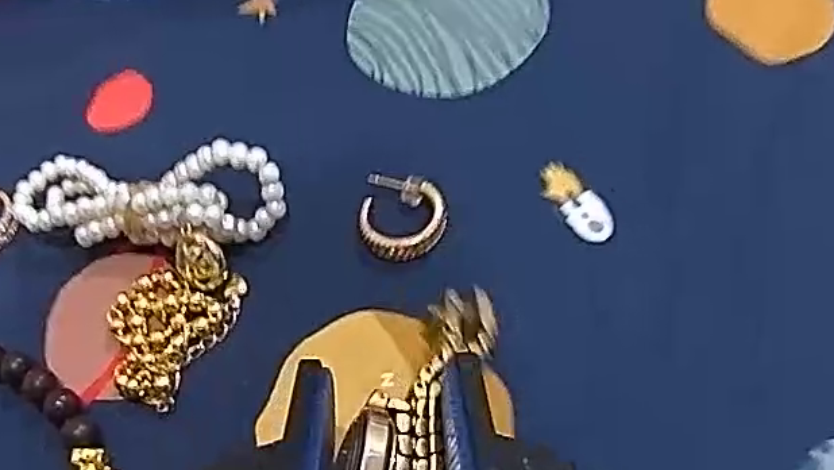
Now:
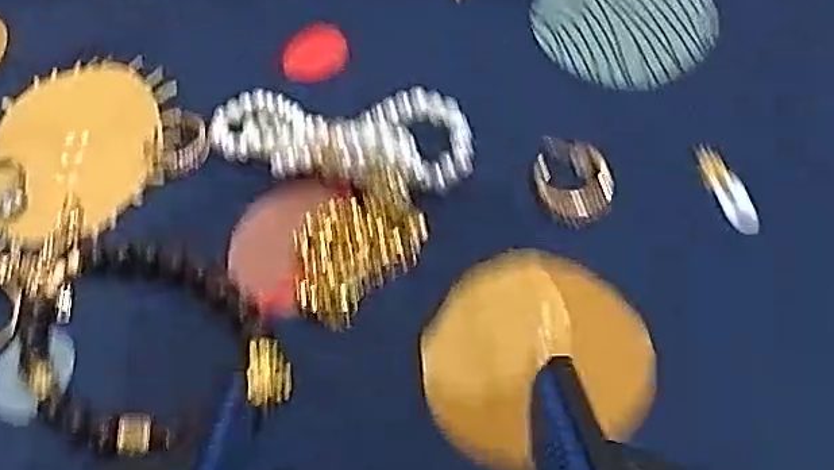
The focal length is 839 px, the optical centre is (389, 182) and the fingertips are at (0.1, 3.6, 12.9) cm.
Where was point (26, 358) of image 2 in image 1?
out of view
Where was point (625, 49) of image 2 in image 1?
[449, 53]
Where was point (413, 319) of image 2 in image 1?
[243, 395]
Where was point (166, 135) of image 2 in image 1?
out of view
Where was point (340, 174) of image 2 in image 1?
[147, 239]
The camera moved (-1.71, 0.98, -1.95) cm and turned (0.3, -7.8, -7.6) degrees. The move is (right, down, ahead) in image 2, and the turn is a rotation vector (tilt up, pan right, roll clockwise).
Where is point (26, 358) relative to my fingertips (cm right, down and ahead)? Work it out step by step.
Match in image 1: out of view, so can't triangulate
Estimated depth ≈ 18.5 cm
Right of the camera ≈ -8.7 cm
Down from the camera ≈ 4.2 cm
From the fingertips = (right, down, depth) - fingertips = (-8.7, 4.2, 18.5) - (0.1, 3.6, 12.9) = (-8.8, 0.6, 5.6) cm
Would closing now pinch that exact spot? no
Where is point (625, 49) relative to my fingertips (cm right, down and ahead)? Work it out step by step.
Match in image 1: (449, 53)
Lens distortion: too large to triangulate
Estimated depth ≈ 21.1 cm
Right of the camera ≈ 6.2 cm
Down from the camera ≈ -3.5 cm
From the fingertips = (right, down, depth) - fingertips = (6.2, -3.5, 21.1) - (0.1, 3.6, 12.9) = (6.1, -7.1, 8.2) cm
Would closing now pinch that exact spot? no
